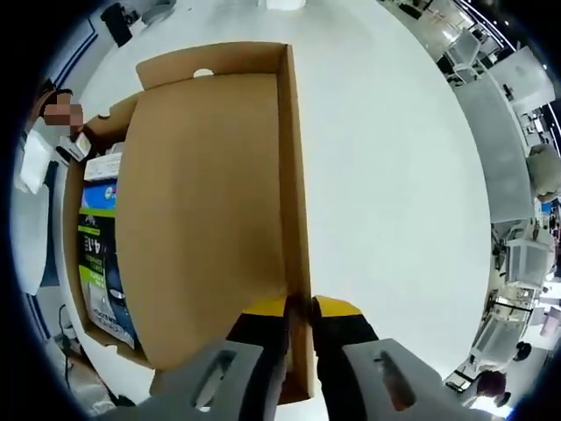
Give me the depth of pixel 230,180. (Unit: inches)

Along the camera's viewing axis, pixel 230,180 is 5.7 in out.

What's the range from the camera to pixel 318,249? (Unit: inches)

The depth of pixel 318,249 is 6.7 in.

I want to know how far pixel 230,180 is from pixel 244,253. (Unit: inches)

The segment joining pixel 230,180 and pixel 244,253 has a length of 2.4 in.

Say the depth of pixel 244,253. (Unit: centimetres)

The z-distance from the camera to pixel 244,253 is 14.2 cm.

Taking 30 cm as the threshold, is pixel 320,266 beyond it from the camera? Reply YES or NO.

NO.

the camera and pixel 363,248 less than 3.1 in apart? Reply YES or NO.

NO.

